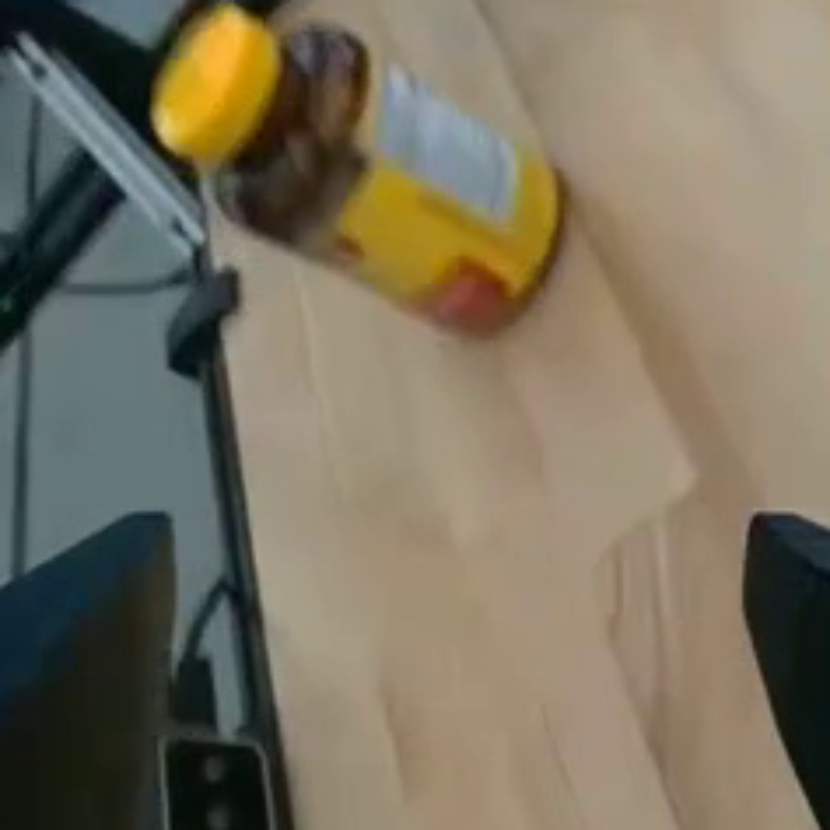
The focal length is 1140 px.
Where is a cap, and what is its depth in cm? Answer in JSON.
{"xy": [222, 71], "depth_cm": 34.1}
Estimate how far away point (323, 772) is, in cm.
40.2
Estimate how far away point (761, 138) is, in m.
0.348
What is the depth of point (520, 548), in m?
0.367
